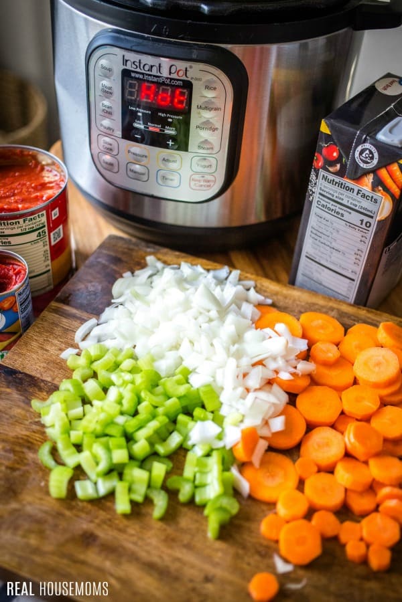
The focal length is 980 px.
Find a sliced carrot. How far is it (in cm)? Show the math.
Location: (270, 476)
Opposite edges: (248, 483), (295, 469)
Span in the image = √((295 - 248)² + (483 - 469)²) = 49 px
Real span ≈ 3.3 cm
Depth = focal length × real span / span in the image = 980 × 3.3 / 49 = 66.0 cm
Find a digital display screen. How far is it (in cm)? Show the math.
Location: (156, 110)
Opposite edges: (127, 69), (184, 150)
Span in the image = √((184 - 127)² + (150 - 69)²) = 99 px
Real span ≈ 7.4 cm
Depth = focal length × real span / span in the image = 980 × 7.4 / 99 = 73.3 cm
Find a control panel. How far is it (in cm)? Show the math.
Location: (165, 116)
Opposite edges: (96, 37), (227, 186)
Span in the image = √((227 - 96)² + (186 - 37)²) = 198 px
Real span ≈ 15.0 cm
Depth = focal length × real span / span in the image = 980 × 15.0 / 198 = 74.2 cm
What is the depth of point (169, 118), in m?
0.74
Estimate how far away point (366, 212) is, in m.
0.73
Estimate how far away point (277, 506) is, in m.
0.65
